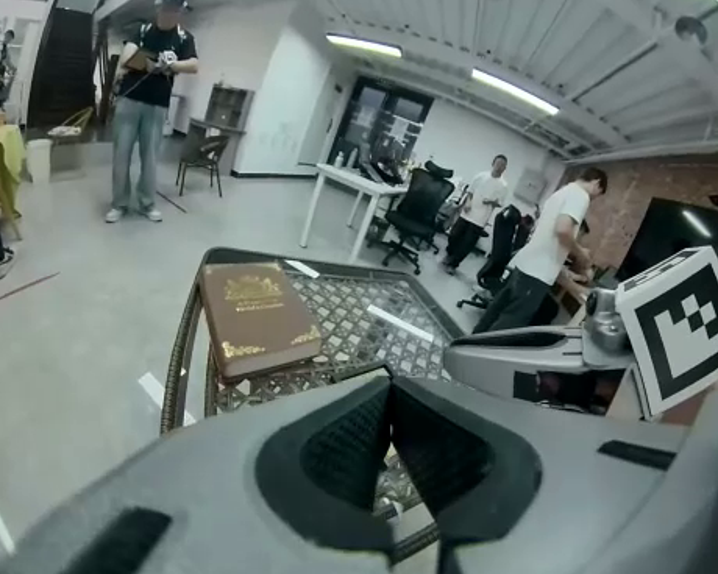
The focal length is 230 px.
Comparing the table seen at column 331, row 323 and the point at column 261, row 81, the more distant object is the point at column 261, row 81.
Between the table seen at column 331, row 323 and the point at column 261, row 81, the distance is 3.8 meters.
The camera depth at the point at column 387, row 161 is 2.7 meters.
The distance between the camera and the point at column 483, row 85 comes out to 2.6 meters.
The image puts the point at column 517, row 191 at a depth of 3.7 meters.
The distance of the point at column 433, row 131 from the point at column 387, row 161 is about 2.1 meters.
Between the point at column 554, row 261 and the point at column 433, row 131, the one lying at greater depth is the point at column 433, row 131.
